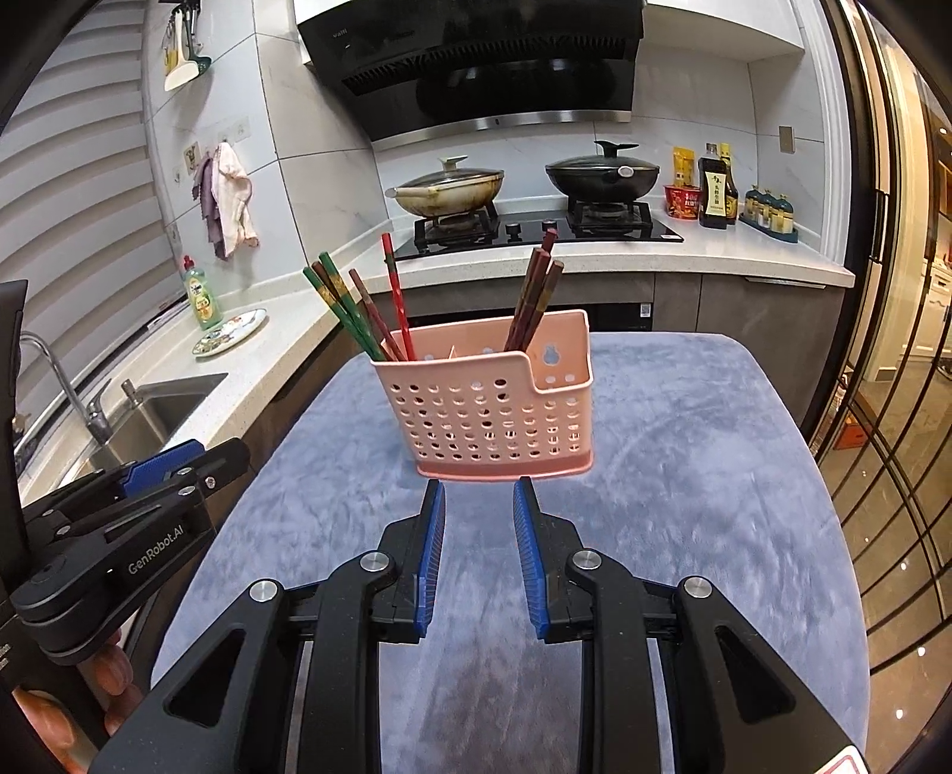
Of the cloth @ x=229, y=178 and the brown chopstick @ x=553, y=275, the more distant from the viewpoint is the cloth.
The estimated width of the pink basket is 7.0 inches.
